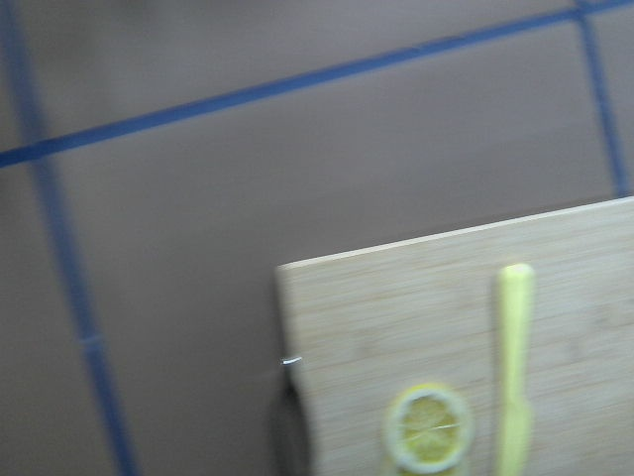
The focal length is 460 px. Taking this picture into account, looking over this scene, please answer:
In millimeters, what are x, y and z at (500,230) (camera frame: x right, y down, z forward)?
(133, -7, 334)

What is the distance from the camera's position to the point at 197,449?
0.332m

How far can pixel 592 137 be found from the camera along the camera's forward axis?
1.143 ft

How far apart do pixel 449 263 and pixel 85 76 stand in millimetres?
287

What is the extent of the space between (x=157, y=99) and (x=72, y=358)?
0.190 metres

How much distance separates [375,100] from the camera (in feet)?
1.104

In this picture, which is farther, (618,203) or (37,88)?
(618,203)

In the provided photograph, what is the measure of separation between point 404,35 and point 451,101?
0.059m

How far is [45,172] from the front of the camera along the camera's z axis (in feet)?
1.039

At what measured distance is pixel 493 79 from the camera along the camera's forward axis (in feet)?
1.126

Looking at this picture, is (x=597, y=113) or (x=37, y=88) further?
(x=597, y=113)

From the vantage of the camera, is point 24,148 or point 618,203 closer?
point 24,148

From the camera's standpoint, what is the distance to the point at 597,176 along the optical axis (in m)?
0.349

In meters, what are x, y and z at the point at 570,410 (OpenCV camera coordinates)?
(0.186, 0.125, 0.339)

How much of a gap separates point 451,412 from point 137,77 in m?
0.326

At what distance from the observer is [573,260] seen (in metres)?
0.336

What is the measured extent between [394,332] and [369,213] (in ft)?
0.288

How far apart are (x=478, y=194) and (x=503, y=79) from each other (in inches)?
3.45

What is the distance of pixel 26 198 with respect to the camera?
12.45 inches

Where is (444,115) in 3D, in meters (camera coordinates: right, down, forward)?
(0.094, -0.093, 0.341)

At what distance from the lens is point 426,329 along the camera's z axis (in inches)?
13.14
